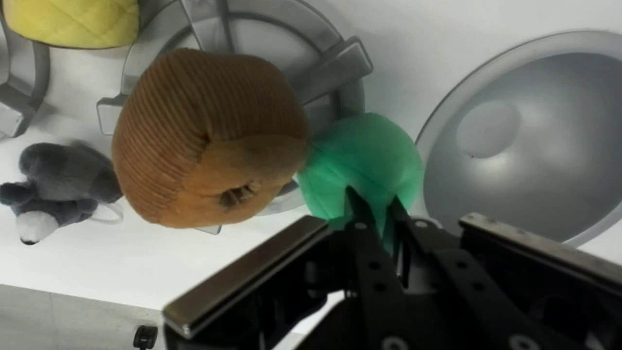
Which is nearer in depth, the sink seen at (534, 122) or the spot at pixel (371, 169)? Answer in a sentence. Comparing the sink seen at (534, 122) and the spot at pixel (371, 169), the smaller distance from the camera belongs to the spot at pixel (371, 169).
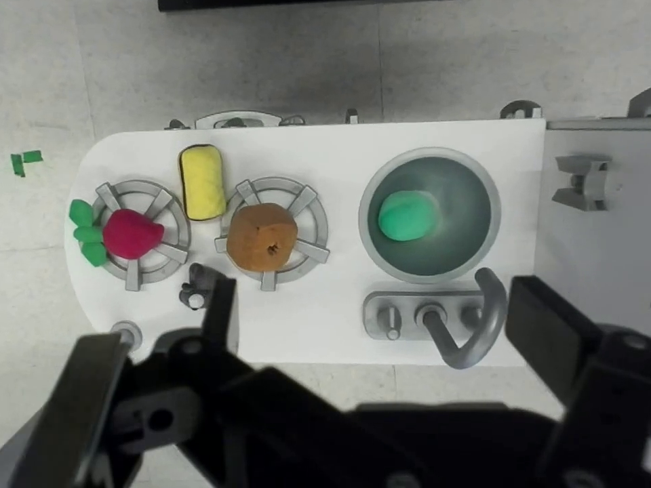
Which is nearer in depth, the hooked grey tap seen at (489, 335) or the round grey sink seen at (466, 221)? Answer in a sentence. Comparing the hooked grey tap seen at (489, 335) and the round grey sink seen at (466, 221), the smaller distance from the camera belongs to the hooked grey tap.
